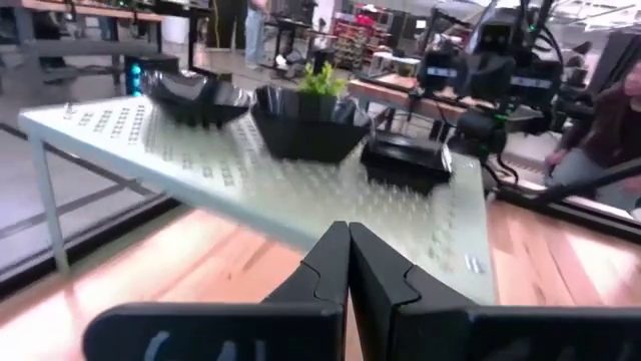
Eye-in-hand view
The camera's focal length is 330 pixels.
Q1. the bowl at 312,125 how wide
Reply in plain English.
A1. Around 3.3 in, I'd say.

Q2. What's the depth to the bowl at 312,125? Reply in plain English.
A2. That's 9.1 in.

